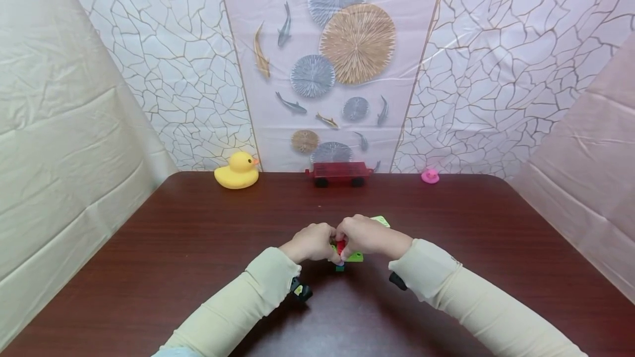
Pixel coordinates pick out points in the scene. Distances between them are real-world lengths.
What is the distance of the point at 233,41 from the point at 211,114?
20.1 cm

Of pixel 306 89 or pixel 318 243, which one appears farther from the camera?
pixel 306 89

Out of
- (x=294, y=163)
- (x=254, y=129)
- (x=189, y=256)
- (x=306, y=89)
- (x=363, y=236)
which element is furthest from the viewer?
(x=294, y=163)

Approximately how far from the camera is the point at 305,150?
2.239 ft

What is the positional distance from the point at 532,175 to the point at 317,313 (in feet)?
2.061

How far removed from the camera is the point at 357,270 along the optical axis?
46.3cm

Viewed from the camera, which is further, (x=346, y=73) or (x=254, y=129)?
(x=254, y=129)

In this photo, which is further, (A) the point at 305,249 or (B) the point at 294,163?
(B) the point at 294,163

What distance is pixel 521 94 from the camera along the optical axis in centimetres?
50.8

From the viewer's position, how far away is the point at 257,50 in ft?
1.661

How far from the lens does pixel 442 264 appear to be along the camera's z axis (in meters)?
0.294

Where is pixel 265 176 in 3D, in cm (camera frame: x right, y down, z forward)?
(-14.3, -0.4, 73.1)

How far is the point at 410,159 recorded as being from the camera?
2.289ft

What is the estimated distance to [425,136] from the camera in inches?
24.94

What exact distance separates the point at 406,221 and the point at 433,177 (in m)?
0.192

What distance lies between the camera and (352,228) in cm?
37.4

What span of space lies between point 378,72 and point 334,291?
50.0 centimetres

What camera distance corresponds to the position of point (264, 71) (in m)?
0.535

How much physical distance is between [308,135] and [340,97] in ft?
0.466

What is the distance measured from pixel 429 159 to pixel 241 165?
1.749 feet

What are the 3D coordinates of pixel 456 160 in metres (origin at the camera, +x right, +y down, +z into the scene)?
(0.415, -0.054, 0.687)

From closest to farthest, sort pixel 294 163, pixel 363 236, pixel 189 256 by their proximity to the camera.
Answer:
pixel 363 236 < pixel 189 256 < pixel 294 163

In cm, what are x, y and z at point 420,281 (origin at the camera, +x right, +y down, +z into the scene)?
(13.7, 14.6, 30.3)
